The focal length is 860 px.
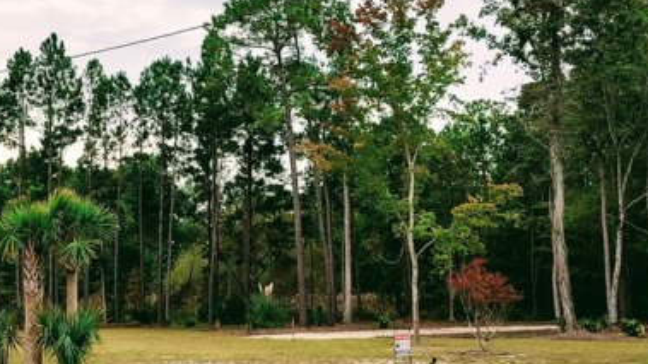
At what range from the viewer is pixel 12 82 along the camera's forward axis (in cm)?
5169

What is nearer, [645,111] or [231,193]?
[645,111]

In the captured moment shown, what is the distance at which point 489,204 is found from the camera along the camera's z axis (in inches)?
1357

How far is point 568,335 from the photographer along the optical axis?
3727 centimetres

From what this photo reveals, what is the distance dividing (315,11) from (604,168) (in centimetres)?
1601

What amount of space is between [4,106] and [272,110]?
1836 centimetres

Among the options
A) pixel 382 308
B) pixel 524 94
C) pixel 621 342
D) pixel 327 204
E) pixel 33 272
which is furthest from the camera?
pixel 382 308

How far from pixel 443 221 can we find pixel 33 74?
28357mm

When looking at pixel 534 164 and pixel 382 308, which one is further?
pixel 382 308

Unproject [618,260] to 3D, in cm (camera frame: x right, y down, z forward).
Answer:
(1247, 333, 4047)

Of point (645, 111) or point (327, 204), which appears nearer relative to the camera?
point (645, 111)

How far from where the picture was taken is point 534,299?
2277 inches

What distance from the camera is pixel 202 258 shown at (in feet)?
218

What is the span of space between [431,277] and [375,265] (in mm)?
4461

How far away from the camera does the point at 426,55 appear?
34.0m

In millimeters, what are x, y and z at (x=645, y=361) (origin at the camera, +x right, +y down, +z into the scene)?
(8435, 4766, 25318)

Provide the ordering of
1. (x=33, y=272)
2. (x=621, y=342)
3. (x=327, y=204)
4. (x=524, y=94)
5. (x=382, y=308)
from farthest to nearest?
(x=382, y=308) > (x=327, y=204) > (x=524, y=94) > (x=621, y=342) > (x=33, y=272)

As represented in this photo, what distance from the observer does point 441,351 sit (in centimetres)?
2941

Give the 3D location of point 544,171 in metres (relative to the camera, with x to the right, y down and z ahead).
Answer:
(11.74, -0.63, 49.86)

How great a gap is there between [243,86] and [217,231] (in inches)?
429

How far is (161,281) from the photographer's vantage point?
5628 centimetres

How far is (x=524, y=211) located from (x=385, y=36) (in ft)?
77.5

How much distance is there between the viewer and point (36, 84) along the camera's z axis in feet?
172
